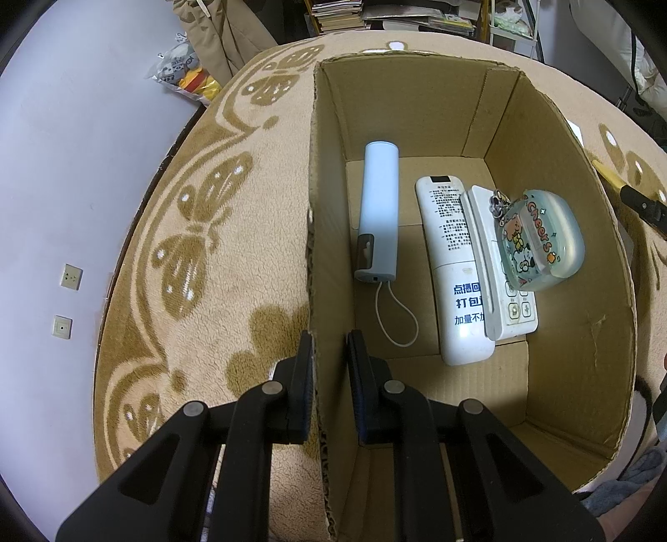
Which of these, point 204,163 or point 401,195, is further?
point 204,163

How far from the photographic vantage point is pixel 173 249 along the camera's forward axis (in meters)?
0.257

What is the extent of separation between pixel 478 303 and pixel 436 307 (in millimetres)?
32

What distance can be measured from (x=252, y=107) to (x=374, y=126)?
230 millimetres

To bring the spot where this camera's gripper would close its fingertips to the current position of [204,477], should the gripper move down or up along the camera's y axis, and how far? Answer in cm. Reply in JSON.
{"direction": "down", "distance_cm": 2.3}

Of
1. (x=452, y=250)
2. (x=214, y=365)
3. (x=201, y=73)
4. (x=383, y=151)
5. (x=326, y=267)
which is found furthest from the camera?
(x=201, y=73)

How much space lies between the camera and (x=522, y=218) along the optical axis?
11.7cm

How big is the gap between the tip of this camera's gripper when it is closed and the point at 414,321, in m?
0.072

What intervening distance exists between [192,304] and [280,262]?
104 millimetres

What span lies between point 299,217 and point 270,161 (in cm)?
8.6

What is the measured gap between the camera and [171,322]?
0.230 metres

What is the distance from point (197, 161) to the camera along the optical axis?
0.296 metres

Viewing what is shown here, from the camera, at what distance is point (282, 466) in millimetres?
161

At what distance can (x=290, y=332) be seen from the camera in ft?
0.632

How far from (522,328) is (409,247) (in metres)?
0.103

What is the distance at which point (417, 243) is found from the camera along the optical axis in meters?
0.185

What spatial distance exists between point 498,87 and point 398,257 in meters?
0.153

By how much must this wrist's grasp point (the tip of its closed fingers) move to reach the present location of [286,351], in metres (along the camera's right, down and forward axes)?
(-0.034, 0.026, 0.059)

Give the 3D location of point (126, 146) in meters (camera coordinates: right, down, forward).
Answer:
(-0.806, -0.495, 0.682)

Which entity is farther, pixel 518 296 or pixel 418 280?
pixel 418 280

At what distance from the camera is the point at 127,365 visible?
0.233 metres

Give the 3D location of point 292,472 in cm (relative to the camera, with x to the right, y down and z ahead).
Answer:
(-3.0, 15.9, 15.7)

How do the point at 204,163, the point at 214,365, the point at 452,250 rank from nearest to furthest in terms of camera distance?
the point at 452,250 < the point at 214,365 < the point at 204,163

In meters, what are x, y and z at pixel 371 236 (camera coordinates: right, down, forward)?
(0.027, -0.023, 0.165)

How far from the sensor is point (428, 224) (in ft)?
0.578

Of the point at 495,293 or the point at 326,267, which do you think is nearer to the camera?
the point at 326,267

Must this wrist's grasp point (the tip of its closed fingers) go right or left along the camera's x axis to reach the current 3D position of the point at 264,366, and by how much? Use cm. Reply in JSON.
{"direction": "left", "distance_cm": 5.1}
